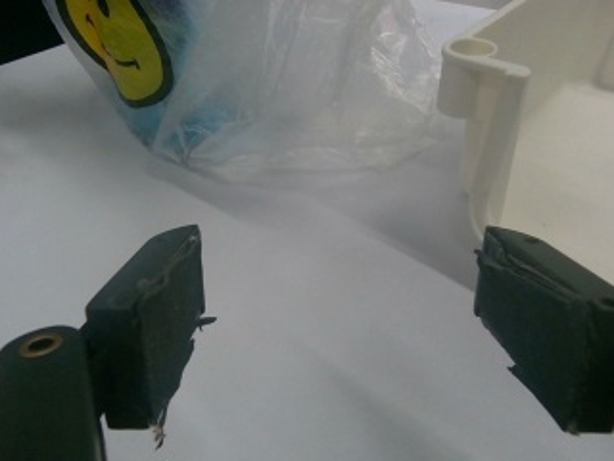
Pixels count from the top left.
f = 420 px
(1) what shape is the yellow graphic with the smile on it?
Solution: a rounded oval
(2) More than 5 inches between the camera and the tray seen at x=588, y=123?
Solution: Yep.
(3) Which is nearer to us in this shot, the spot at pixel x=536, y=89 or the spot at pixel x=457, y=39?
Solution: I'd say the spot at pixel x=457, y=39.
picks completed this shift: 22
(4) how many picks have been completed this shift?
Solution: 22 picks
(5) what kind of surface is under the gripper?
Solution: It's a plain white, flat surface, like a tabletop.
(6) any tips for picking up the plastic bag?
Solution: Pinch a loose fold gently and lift slowly, since the thin plastic can slip or tear.
